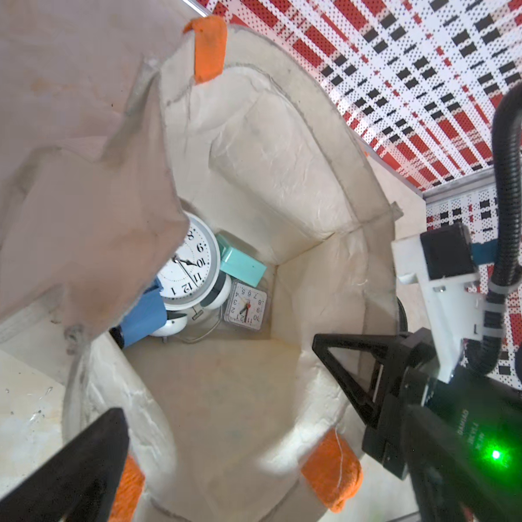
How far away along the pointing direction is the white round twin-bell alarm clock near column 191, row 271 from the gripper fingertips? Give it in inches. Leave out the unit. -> 8.9
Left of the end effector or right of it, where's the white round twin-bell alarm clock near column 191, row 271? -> left
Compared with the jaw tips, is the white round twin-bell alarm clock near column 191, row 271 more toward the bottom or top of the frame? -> top
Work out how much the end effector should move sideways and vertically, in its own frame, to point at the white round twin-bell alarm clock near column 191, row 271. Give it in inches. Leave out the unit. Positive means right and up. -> [-3.2, -2.9]
